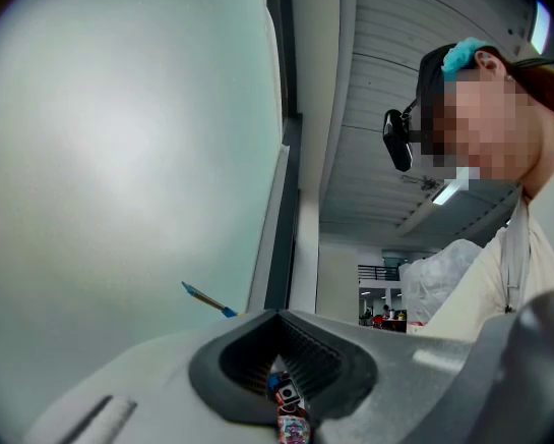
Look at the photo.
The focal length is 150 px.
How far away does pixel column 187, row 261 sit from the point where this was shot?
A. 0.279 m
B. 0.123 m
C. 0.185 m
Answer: C
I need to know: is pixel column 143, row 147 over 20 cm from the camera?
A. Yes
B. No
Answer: B
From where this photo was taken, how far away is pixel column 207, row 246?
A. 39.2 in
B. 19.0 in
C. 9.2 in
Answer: C
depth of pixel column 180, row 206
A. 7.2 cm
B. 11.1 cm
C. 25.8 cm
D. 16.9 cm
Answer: D
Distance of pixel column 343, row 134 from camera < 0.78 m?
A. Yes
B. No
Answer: B
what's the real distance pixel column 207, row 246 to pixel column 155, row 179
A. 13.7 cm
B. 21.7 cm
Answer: A
